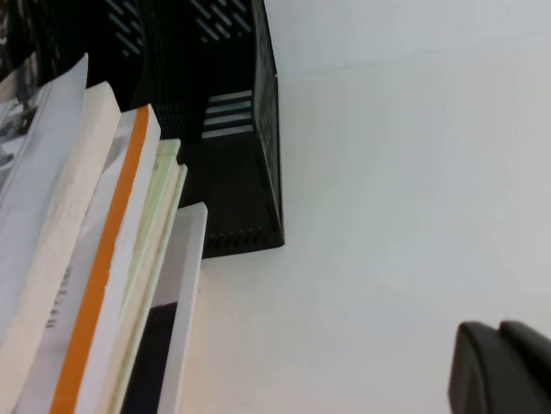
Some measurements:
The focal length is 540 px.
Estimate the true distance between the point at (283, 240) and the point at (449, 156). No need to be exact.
~15 centimetres
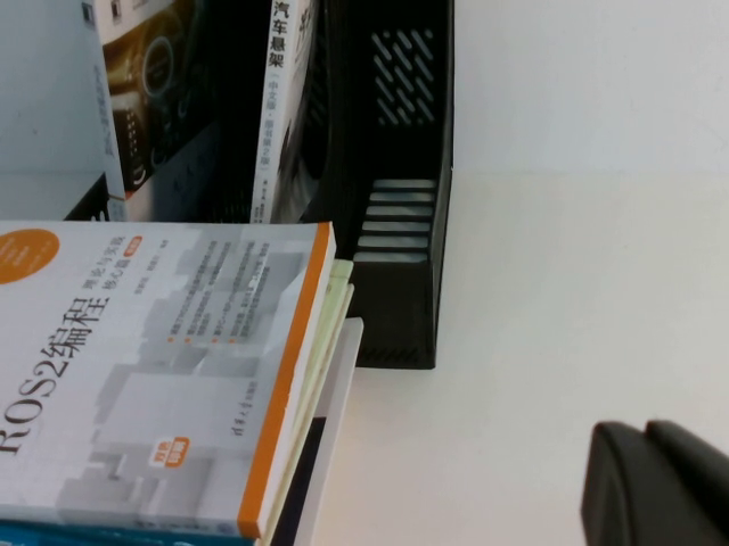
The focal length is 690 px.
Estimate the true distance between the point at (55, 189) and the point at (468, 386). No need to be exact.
~45 centimetres
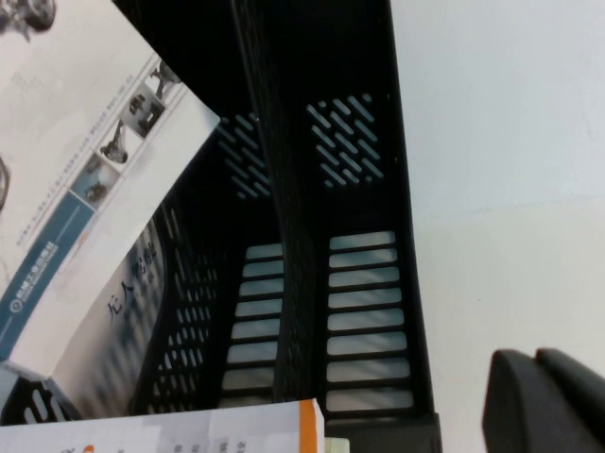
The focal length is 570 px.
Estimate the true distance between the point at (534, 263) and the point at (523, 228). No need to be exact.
~4 centimetres
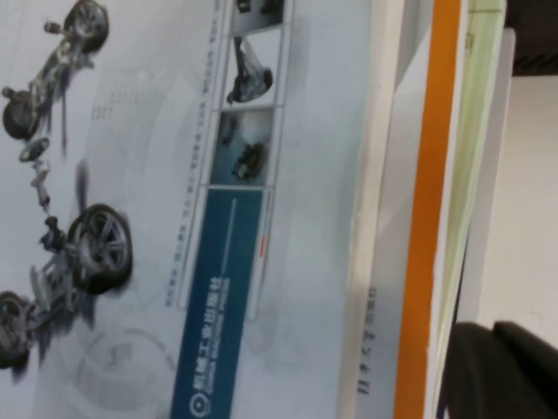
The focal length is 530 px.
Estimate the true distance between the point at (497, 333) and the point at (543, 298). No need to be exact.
~16 centimetres
